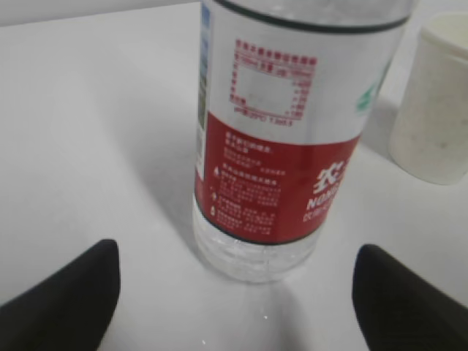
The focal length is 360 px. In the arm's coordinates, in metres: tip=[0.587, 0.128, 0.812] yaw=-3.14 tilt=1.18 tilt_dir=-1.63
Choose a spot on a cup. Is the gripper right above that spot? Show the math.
Cup: at (429, 134)
Where the gripper would land: (225, 316)
Error right in the picture ≈ 0.105 m
Error up in the picture ≈ 0.093 m
Picture right, in the arm's axes = (cos(yaw), sin(yaw)) = (cos(-3.14), sin(-3.14)) = (-1.000, -0.002)
Picture up, in the arm's axes = (-sin(yaw), cos(yaw)) = (0.002, -1.000)
Move = error right * picture right + error up * picture up = 0.105 * (-1.000, -0.002) + 0.093 * (0.002, -1.000) = (-0.105, -0.093) m
Target = tip + move = (0.587, 0.128) + (-0.105, -0.093) = (0.482, 0.035) m
Distance to move = sqrt((-0.105)^2 + (-0.093)^2) = 0.140 m
Lined up (within 0.02 m)? 0.140 >= 0.02, so no
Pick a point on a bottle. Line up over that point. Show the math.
Bottle: at (293, 69)
Where the gripper would land: (225, 316)
Error right in the picture ≈ 0.002 m
Error up in the picture ≈ 0.019 m
Picture right, in the arm's axes = (cos(yaw), sin(yaw)) = (cos(-3.14), sin(-3.14)) = (-1.000, -0.002)
Picture up, in the arm's axes = (-sin(yaw), cos(yaw)) = (0.002, -1.000)
Move = error right * picture right + error up * picture up = 0.002 * (-1.000, -0.002) + 0.019 * (0.002, -1.000) = (-0.002, -0.019) m
Target = tip + move = (0.587, 0.128) + (-0.002, -0.019) = (0.585, 0.109) m
Distance to move = sqrt((-0.002)^2 + (-0.019)^2) = 0.019 m
Lined up before moving (within 0.02 m)? 0.019 < 0.02, so yes
